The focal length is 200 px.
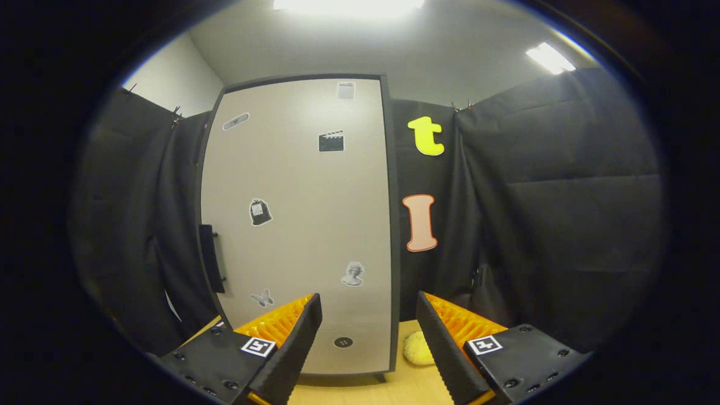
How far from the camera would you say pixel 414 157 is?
42.67 inches

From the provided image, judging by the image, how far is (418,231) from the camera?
1040 millimetres

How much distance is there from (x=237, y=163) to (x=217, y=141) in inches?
3.46

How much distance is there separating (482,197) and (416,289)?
0.673m

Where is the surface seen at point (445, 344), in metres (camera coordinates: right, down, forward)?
(0.043, 0.082, 0.067)

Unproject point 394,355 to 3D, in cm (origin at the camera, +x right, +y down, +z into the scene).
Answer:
(8.2, 43.2, 34.2)

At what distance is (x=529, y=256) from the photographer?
18.09 inches

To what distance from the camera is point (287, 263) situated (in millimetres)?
316

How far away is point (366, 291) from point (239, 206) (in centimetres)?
29.8

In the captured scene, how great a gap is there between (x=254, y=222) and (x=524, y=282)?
0.830 metres

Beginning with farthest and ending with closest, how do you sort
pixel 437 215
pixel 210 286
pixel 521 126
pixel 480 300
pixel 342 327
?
pixel 437 215 > pixel 480 300 > pixel 521 126 > pixel 342 327 > pixel 210 286

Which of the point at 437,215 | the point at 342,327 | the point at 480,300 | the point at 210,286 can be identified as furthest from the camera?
the point at 437,215

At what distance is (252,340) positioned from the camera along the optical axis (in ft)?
0.194

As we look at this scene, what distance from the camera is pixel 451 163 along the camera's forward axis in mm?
932

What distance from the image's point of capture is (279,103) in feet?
1.078

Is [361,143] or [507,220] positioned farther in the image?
[507,220]

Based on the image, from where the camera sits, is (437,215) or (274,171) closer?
(274,171)

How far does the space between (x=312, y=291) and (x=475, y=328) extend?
309mm

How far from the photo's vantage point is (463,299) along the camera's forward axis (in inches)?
29.58

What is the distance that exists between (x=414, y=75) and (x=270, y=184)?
1.363 m

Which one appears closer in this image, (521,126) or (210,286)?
(210,286)

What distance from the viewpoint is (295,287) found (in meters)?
0.315

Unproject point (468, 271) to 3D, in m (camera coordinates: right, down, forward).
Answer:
(0.512, 0.365, 0.766)
